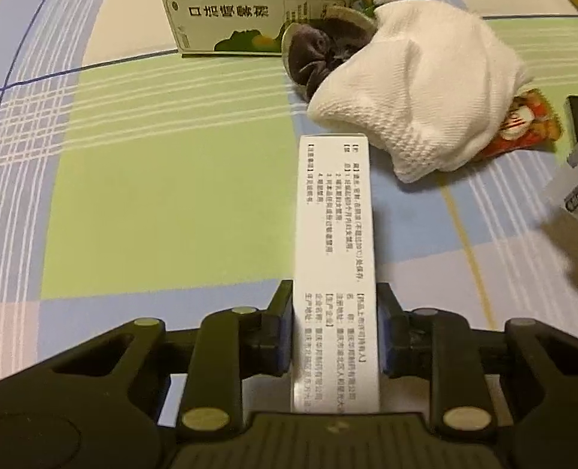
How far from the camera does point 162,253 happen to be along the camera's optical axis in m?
0.217

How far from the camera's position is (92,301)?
0.680 feet

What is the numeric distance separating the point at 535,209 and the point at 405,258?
79 mm

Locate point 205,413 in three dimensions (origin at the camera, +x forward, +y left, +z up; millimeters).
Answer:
(68, 14, -29)

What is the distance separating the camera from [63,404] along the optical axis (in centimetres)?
6.4

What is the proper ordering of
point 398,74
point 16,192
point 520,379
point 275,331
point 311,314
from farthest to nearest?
1. point 16,192
2. point 398,74
3. point 311,314
4. point 275,331
5. point 520,379

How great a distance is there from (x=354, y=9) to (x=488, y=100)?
86 millimetres

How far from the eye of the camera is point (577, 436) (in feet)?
0.167

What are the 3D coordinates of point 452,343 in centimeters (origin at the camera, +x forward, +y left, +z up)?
(8.8, -3.4, -2.4)

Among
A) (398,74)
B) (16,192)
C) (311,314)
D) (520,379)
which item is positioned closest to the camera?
(520,379)

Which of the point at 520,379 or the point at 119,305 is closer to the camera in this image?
the point at 520,379

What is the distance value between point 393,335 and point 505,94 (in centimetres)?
15.1

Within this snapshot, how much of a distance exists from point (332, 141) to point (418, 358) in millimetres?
87

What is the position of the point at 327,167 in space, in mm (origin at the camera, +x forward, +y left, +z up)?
(153, -13, 23)

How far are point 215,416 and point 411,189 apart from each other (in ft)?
0.592

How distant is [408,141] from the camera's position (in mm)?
192

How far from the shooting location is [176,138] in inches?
9.79

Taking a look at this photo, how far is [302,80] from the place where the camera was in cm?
23.7

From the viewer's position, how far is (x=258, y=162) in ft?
0.778

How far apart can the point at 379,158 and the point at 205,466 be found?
20.1 cm

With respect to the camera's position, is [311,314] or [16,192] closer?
[311,314]

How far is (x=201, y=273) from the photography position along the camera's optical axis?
0.211 metres
